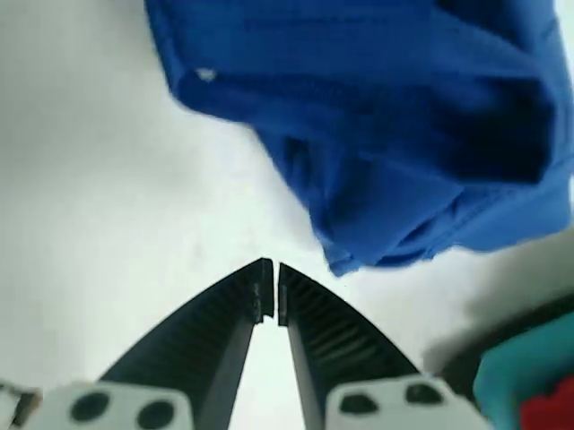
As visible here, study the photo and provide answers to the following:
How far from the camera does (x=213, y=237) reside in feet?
0.562

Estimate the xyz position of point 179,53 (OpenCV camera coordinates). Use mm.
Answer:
(-39, -55, 138)

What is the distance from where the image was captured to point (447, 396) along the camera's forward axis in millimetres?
75

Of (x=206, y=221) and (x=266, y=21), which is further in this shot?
(x=206, y=221)

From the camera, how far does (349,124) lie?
0.465 feet

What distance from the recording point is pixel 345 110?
0.465 ft

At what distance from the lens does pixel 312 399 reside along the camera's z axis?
8.2 cm

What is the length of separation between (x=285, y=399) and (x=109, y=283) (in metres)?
0.103

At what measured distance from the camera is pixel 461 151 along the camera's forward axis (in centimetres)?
13.8

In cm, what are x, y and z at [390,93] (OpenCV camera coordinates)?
(3.3, -4.2, 14.0)

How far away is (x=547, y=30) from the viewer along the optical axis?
12.7 centimetres

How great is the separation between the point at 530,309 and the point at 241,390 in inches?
5.61

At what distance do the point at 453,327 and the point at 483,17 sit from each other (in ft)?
0.427

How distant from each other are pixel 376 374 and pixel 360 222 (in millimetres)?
69

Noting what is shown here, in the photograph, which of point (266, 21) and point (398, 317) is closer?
point (266, 21)

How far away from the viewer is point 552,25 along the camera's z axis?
0.420 ft

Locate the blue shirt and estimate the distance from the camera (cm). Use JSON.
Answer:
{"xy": [386, 117], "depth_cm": 14.0}
